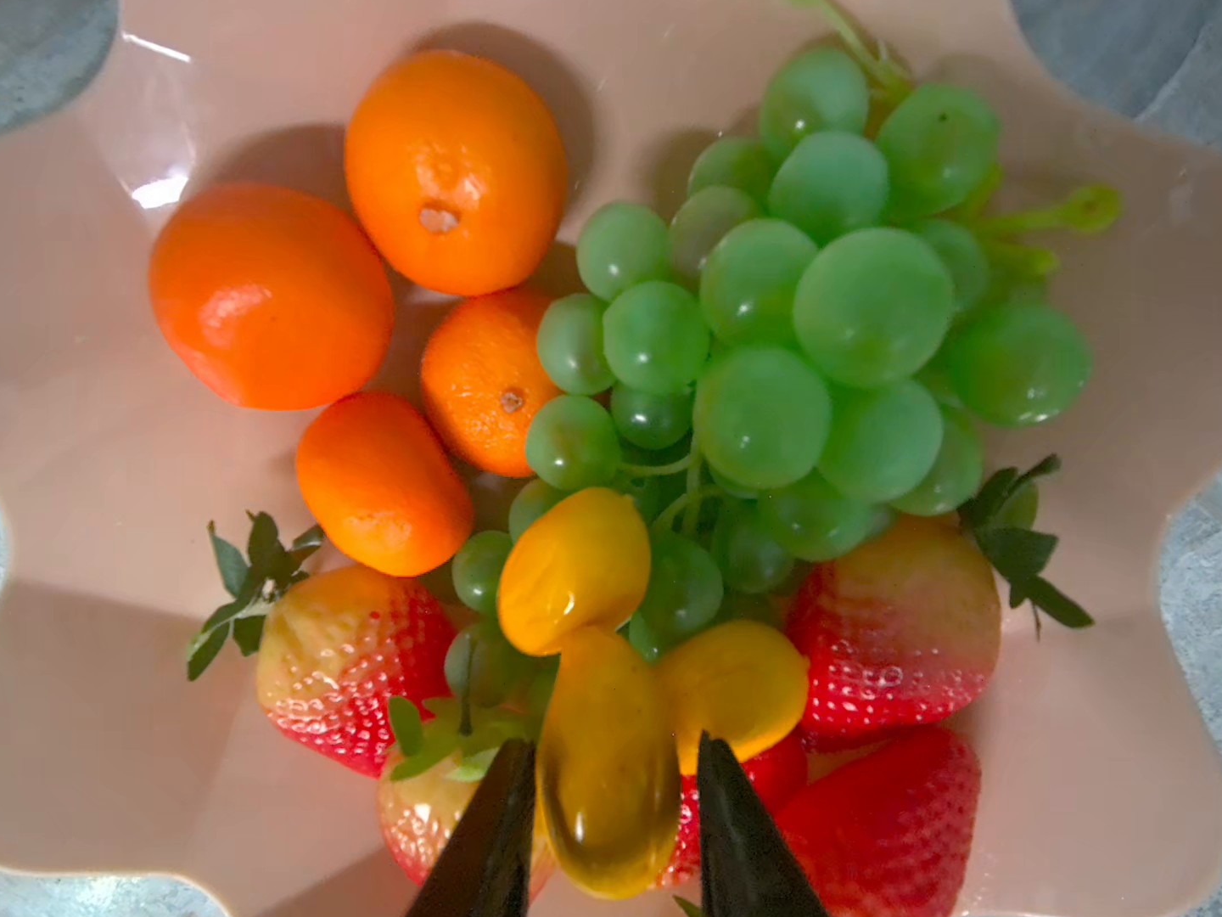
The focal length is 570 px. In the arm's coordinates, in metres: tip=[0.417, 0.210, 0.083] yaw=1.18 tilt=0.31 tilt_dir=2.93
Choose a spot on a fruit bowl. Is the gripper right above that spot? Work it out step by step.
Fruit bowl: pixel (40, 340)
Going straight down, the gripper lands at: (604, 771)
Offset right in the image ≈ -0.111 m
Offset up in the image ≈ 0.066 m
Image right, in the arm's axes = (cos(yaw), sin(yaw)) = (cos(1.18), sin(1.18)) = (0.381, 0.925)
Image up, in the arm's axes = (-sin(yaw), cos(yaw)) = (-0.925, 0.381)
Move = offset right × image right + offset up × image up = -0.111 × (0.381, 0.925) + 0.066 × (-0.925, 0.381) = (-0.103, -0.078) m
Target = tip + move = (0.417, 0.210) + (-0.103, -0.078) = (0.314, 0.132) m
Distance to move = √((-0.103)² + (-0.078)²) = 0.129 m
Lined up (within 0.02 m)? 0.129 ≥ 0.02, so no
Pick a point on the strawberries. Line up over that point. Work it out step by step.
Strawberries: pixel (893, 621)
Going straight down, the gripper lands at: (604, 771)
Offset right in the image ≈ 0.054 m
Offset up in the image ≈ 0.017 m
Image right, in the arm's axes = (cos(yaw), sin(yaw)) = (cos(1.18), sin(1.18)) = (0.381, 0.925)
Image up, in the arm's axes = (-sin(yaw), cos(yaw)) = (-0.925, 0.381)
Move = offset right × image right + offset up × image up = 0.054 × (0.381, 0.925) + 0.017 × (-0.925, 0.381) = (0.005, 0.056) m
Target = tip + move = (0.417, 0.210) + (0.005, 0.056) = (0.422, 0.266) m
Distance to move = √(0.005² + 0.056²) = 0.056 m
Lined up already (within 0.02 m)? 0.056 ≥ 0.02, so no
